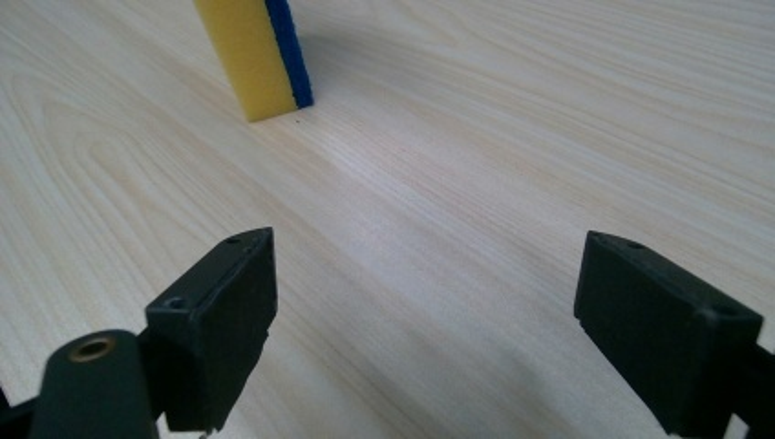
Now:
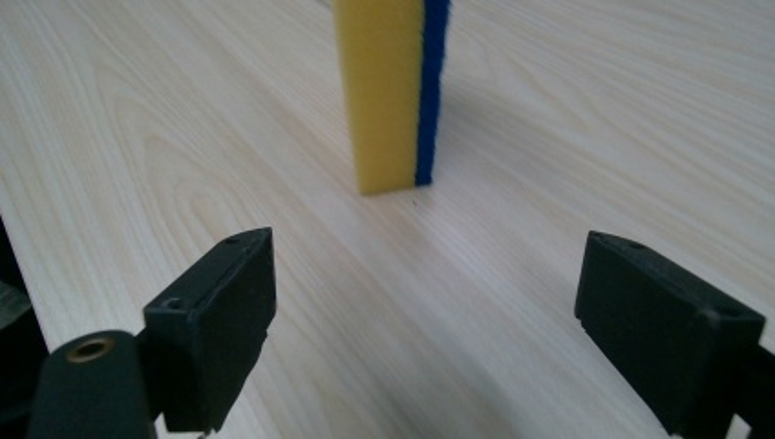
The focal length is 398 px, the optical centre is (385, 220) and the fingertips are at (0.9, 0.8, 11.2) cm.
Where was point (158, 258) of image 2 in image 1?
[57, 199]
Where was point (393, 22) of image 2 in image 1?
out of view
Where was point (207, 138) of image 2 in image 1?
[105, 97]
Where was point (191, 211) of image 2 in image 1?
[89, 157]
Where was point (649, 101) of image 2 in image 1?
[512, 13]
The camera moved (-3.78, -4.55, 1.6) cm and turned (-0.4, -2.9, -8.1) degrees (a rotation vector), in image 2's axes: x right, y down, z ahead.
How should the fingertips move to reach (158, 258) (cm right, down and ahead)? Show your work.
In image 1: (57, 199)
Lens distortion: small
Without the rotation = (57, 199) rotated by (0.4, 2.9, 8.1) degrees = (95, 154)
Parallax in y = 154 - 258 = -104 px
Pixels from centre = 154 - 220 = -66 px
Depth = (focal length * move down - pixels from centre * move ahead) / parallax = (398 * (-4.55) - (-66) * 1.6) / (-104) = (-1810.9 - (-105.6)) / (-104) = -1705.3 / (-104) = 16.4 cm
Right of the camera = (x - centre x) * depth / focal length = (158 - 385) * 16.4 / 398 = -9.4 cm
Down from the camera = (y - centre y) * depth / focal length = (258 - 220) * 16.4 / 398 = 1.6 cm
Offset = (right, down, depth) - fingertips = (-9.4, 1.6, 16.4) - (0.9, 0.8, 11.2) = (-10.3, 0.8, 5.2) cm
Is that point where the fingertips would close? no
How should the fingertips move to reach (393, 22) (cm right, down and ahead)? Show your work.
In image 1: out of view, so can't triangulate
Estimated depth: about 11.8 cm
Right of the camera = (x - centre x) * depth / focal length = (393 - 385) * 11.8 / 398 = 0.2 cm
Down from the camera = (y - centre y) * depth / focal length = (22 - 220) * 11.8 / 398 = -5.9 cm
Offset = (right, down, depth) - fingertips = (0.2, -5.9, 11.8) - (0.9, 0.8, 11.2) = (-0.7, -6.7, 0.6) cm
Is that point where the fingertips would close? no
